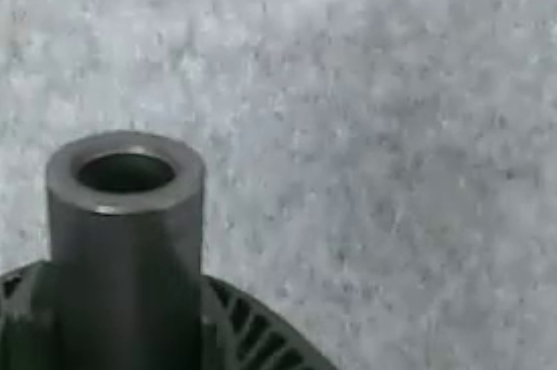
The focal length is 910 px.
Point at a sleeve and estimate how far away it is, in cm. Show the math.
Location: (124, 237)
Opposite edges: (59, 286), (199, 286)
Apparent size = 199 − 59 = 140 px
True size ≈ 1.8 cm
Depth = focal length × true size ÷ apparent size = 910 × 1.8 ÷ 140 = 11.7 cm
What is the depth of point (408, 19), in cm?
29.2
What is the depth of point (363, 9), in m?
0.294
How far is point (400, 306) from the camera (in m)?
0.262
